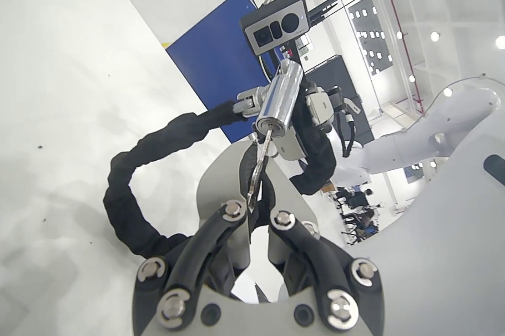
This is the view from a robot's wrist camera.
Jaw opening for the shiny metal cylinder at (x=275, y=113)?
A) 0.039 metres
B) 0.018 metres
B
